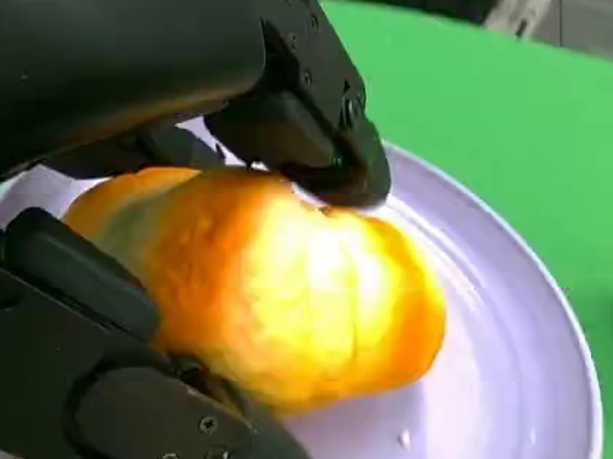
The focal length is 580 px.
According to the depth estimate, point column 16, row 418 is 8.0cm from the camera.
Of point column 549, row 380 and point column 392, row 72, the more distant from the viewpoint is point column 392, row 72.
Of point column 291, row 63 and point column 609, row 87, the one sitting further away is point column 609, row 87.
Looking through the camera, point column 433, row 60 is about 40.8cm away.
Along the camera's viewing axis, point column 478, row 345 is 21.0cm out.
